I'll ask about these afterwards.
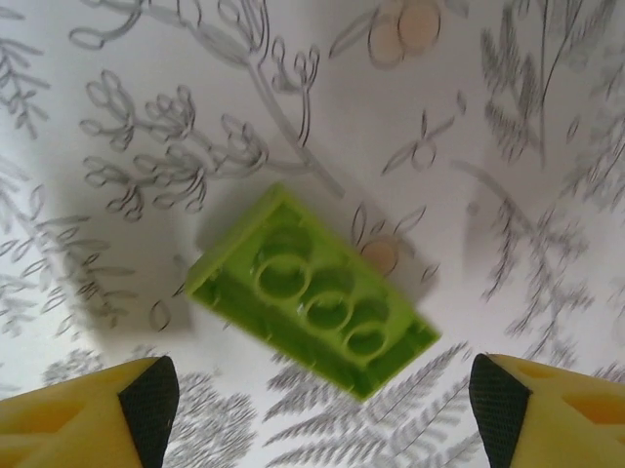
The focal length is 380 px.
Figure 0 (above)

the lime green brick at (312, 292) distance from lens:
3.7 in.
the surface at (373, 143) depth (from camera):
3.6 in.
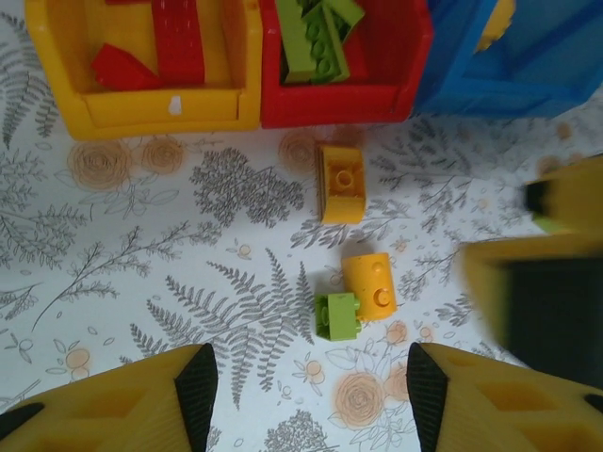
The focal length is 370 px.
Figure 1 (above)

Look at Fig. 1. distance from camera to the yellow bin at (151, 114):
9.1 in.
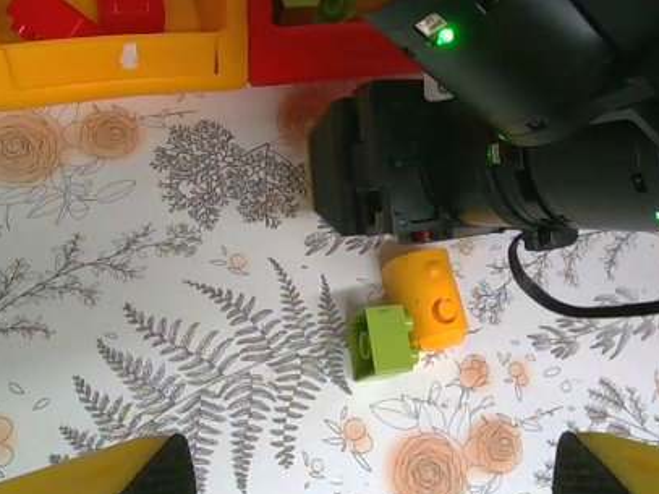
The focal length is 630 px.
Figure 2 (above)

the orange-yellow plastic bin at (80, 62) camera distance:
11.1 in.
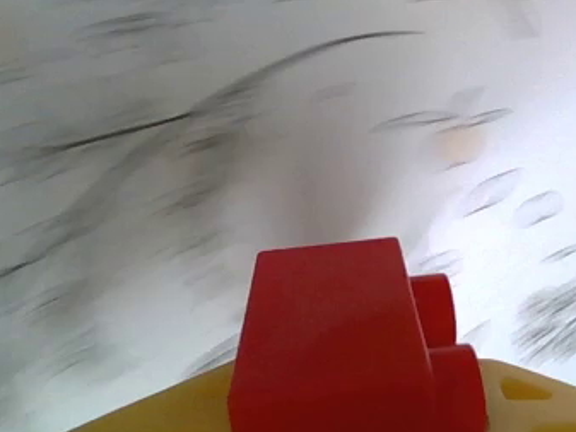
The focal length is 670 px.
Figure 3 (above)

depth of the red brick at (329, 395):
2.5 in.
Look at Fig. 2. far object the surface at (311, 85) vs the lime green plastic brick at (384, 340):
The surface at (311, 85).
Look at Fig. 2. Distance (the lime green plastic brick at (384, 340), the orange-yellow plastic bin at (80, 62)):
7.3 in.
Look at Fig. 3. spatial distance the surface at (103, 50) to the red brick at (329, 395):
3.3 in.
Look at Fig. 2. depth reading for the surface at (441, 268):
12.3 in.
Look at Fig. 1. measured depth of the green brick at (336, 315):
9.7 in.
